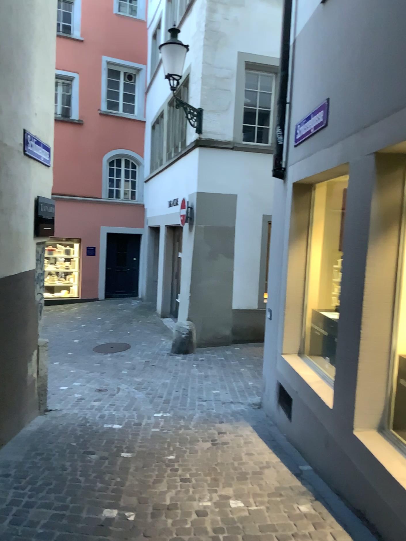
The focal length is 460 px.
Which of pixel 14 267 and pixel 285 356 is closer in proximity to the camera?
pixel 14 267

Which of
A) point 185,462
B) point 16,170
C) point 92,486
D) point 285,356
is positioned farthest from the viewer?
point 285,356

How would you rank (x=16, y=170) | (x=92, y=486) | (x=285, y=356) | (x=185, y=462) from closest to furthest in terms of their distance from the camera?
(x=92, y=486) < (x=185, y=462) < (x=16, y=170) < (x=285, y=356)

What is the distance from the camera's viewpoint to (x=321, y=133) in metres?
3.60

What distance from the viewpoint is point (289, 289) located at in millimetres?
4738

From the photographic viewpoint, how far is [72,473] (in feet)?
11.0

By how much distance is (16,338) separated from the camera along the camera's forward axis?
4.09 metres

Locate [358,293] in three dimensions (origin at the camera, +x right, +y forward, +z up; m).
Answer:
(0.99, 2.92, -0.15)

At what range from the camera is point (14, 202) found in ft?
12.9

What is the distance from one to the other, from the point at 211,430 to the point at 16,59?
3719mm

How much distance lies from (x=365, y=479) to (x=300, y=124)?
2891 millimetres

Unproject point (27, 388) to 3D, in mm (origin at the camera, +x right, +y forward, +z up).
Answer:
(-1708, 4485, -1151)

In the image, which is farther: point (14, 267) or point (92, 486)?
point (14, 267)

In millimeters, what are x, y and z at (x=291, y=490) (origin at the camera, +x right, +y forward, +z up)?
(592, 3095, -1471)

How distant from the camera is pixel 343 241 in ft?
10.2

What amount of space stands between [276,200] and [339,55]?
1.72 meters

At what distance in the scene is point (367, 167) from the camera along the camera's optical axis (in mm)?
2824

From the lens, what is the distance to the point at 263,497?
3.01m

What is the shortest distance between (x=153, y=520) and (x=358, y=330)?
1.70 meters

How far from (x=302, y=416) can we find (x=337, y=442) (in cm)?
78

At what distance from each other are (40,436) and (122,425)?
0.81 metres

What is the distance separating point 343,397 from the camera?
2.99 meters

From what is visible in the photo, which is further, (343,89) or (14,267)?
(14,267)
